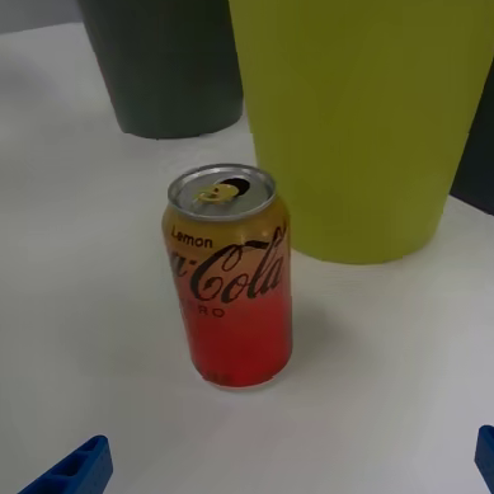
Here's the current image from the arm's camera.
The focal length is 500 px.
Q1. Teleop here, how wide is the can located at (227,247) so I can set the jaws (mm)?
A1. About 62 mm.

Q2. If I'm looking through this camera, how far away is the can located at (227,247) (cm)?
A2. 23 cm from the camera.

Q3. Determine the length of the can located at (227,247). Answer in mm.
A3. It measures roughly 129 mm.

